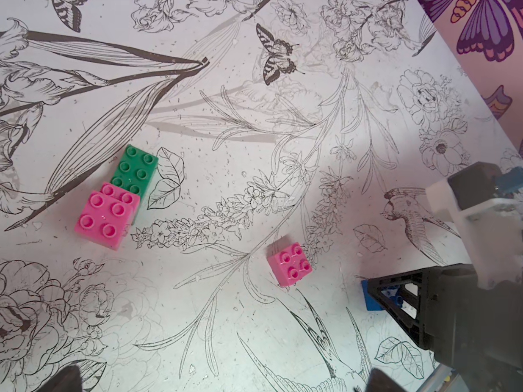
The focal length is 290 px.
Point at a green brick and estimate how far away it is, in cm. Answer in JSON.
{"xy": [136, 167], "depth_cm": 26.4}
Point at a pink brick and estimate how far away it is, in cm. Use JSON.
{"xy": [111, 208], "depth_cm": 21.1}
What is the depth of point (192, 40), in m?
0.346
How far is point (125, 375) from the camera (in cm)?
23.6
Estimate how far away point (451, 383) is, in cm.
32.2
